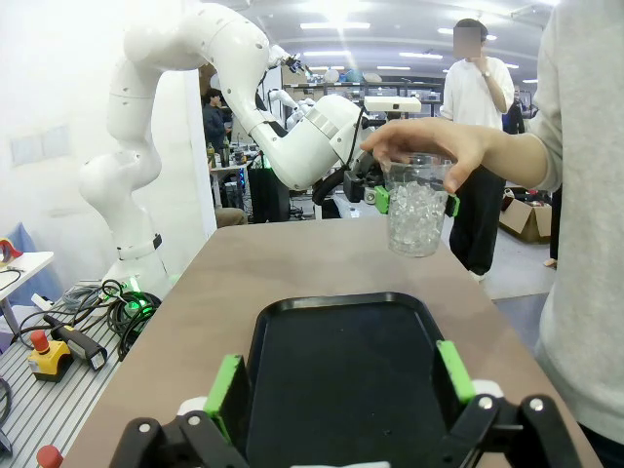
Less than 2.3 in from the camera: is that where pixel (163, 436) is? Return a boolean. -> False
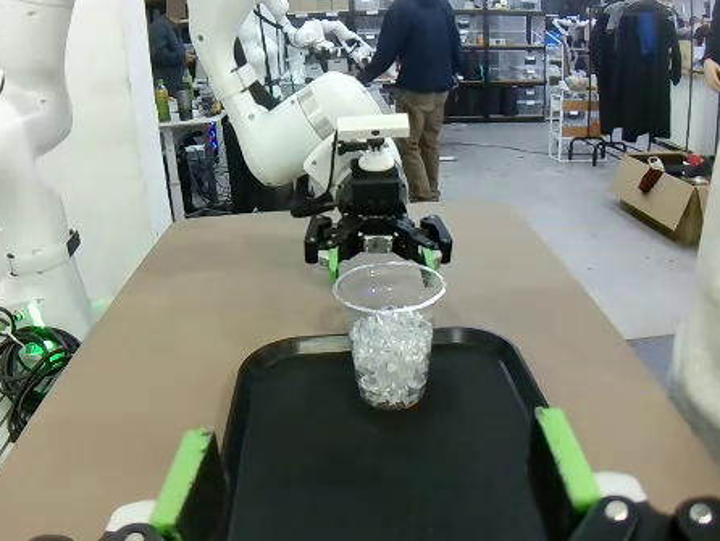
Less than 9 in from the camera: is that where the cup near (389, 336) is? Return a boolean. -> False
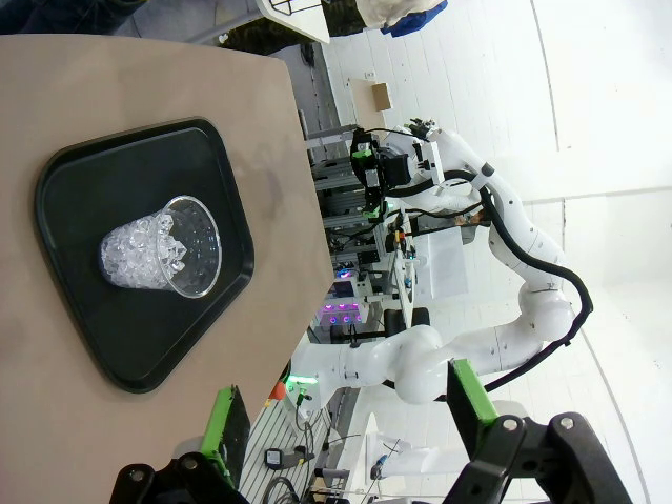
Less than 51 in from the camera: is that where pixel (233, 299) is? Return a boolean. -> True
